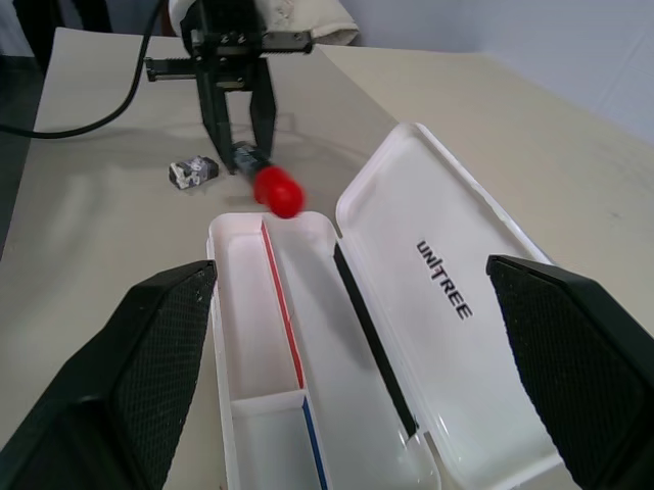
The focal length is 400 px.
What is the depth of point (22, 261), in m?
0.246
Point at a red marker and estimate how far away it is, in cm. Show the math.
Pixel: (278, 191)
Edge pixels: (255, 194), (276, 167)
Span in the image = √((276 - 255)² + (194 - 167)²) = 34 px
Actual span ≈ 2.1 cm
Distance from the camera = focal length · actual span / span in the image = 400 · 2.1 / 34 = 24.7 cm
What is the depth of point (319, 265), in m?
0.276
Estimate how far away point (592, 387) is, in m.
0.065
